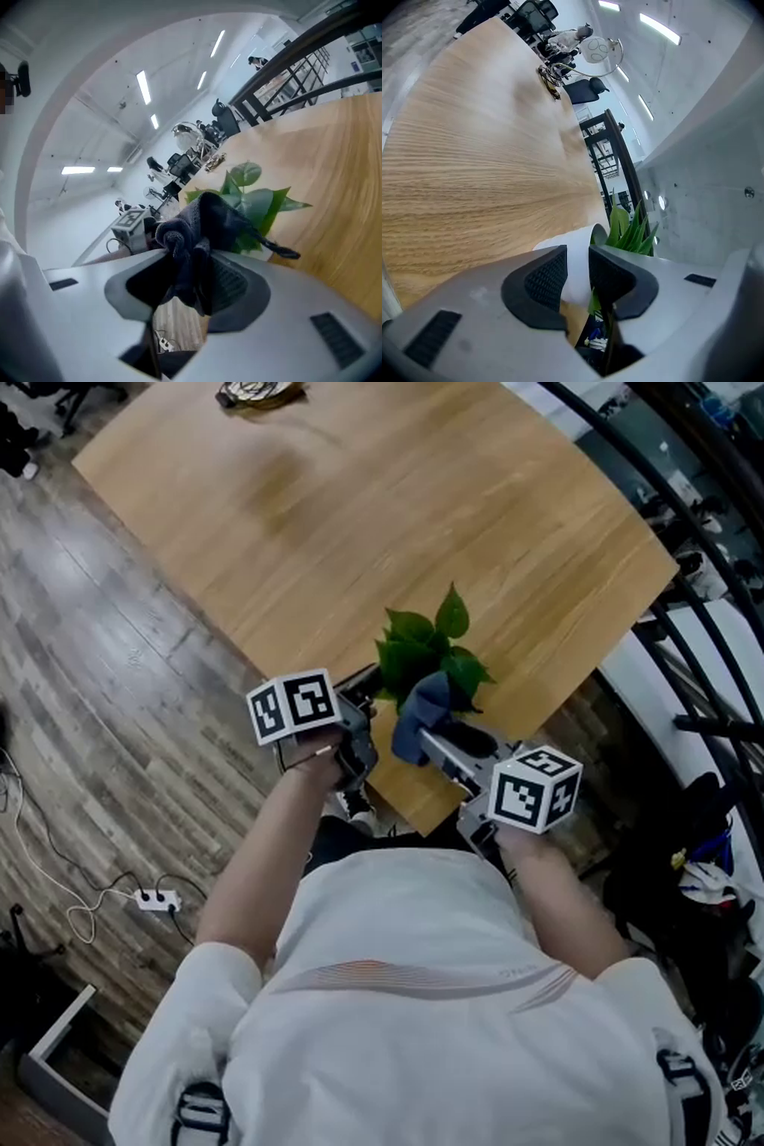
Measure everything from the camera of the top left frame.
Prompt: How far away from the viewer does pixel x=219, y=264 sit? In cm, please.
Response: 7.6 centimeters

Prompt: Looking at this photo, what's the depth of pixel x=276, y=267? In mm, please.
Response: 57 millimeters

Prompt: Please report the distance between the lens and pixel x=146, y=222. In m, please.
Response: 0.195 meters

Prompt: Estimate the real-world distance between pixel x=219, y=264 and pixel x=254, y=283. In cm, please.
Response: 3.1 centimeters

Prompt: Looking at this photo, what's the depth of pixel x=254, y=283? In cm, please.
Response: 4.8 centimeters

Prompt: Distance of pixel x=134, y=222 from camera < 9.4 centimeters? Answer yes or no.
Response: no

